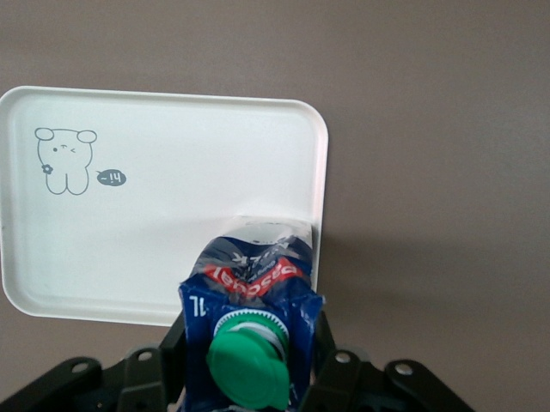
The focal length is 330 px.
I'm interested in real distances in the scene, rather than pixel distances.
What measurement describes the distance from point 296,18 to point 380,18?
0.074 m

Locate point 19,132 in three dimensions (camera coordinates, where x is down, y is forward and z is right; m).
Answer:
(-0.070, 0.307, -0.241)

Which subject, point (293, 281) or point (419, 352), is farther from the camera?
point (419, 352)

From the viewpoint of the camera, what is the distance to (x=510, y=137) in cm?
30.3

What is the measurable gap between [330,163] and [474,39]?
168mm

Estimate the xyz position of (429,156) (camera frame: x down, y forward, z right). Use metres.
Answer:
(-0.047, 0.308, 0.141)

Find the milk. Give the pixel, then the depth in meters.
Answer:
[250,330], 0.123 meters

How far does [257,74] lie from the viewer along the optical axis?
0.987 feet

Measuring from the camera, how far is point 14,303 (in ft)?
1.060

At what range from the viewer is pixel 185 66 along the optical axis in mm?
301

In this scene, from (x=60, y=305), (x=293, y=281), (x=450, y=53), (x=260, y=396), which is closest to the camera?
(x=260, y=396)

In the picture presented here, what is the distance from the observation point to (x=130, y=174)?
31.2 centimetres

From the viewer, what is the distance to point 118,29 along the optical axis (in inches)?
11.77

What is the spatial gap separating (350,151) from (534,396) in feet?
1.019

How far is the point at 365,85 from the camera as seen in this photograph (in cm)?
30.1

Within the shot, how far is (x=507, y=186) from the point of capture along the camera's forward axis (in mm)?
309

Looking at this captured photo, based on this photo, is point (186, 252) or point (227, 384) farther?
point (186, 252)

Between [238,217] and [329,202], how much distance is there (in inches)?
3.43
